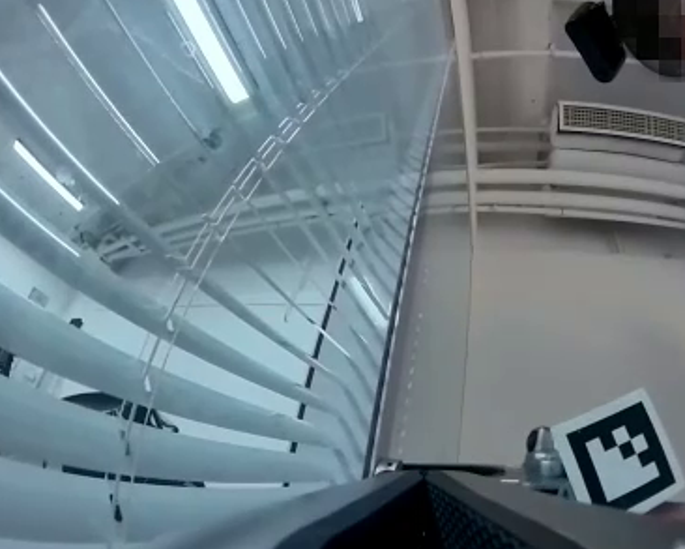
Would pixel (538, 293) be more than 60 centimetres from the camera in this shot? yes
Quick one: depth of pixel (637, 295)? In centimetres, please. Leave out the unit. 112.2
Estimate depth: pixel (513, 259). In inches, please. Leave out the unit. 62.1
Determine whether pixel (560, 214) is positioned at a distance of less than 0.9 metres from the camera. no
